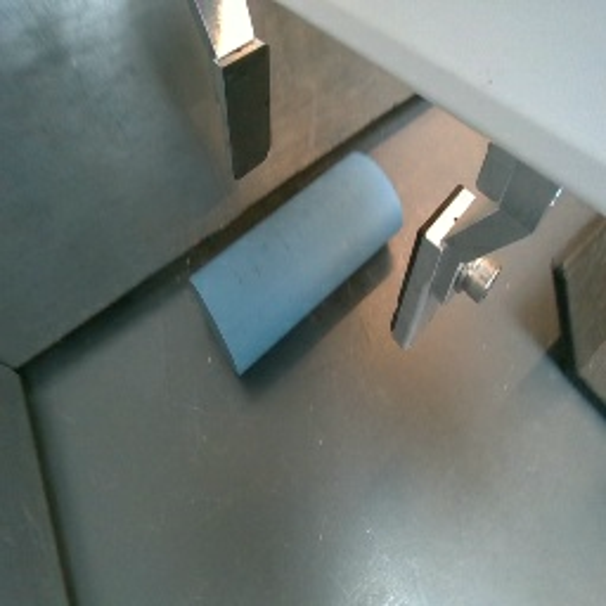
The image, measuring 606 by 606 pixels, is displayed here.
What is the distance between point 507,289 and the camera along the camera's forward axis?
0.613ft

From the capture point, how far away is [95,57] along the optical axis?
171mm

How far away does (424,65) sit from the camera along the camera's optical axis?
0.068 m

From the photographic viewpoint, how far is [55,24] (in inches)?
6.48

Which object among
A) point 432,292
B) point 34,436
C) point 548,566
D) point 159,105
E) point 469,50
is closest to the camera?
point 469,50

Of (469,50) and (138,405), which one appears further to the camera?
(138,405)

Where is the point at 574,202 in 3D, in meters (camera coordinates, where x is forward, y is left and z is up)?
(0.210, -0.159, 0.044)

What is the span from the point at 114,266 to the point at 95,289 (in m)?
0.012

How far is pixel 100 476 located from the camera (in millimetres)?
155

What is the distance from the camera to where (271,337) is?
0.532 feet

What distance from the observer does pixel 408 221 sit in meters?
0.208

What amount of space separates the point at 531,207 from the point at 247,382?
12.4 centimetres

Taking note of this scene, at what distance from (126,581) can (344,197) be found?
15.1cm

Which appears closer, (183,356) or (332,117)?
(183,356)

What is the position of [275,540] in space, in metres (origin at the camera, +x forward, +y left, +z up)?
(0.143, 0.008, -0.068)

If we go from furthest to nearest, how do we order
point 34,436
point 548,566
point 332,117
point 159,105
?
1. point 332,117
2. point 159,105
3. point 34,436
4. point 548,566

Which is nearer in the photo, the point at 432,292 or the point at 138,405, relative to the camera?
the point at 432,292

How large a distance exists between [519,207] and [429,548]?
10.2 centimetres

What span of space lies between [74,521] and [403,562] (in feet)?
0.428

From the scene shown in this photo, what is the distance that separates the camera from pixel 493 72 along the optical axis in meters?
0.061

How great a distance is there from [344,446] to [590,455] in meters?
0.101

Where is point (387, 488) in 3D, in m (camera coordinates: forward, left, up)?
(0.149, -0.037, -0.056)

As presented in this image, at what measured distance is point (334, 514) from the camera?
0.480ft
